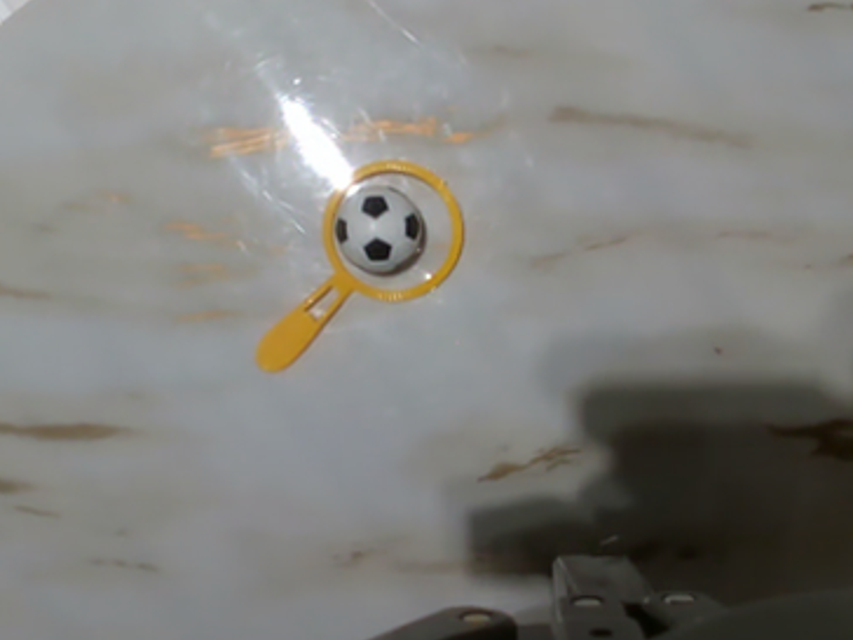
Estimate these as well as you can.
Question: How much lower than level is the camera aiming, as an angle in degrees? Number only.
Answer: 87

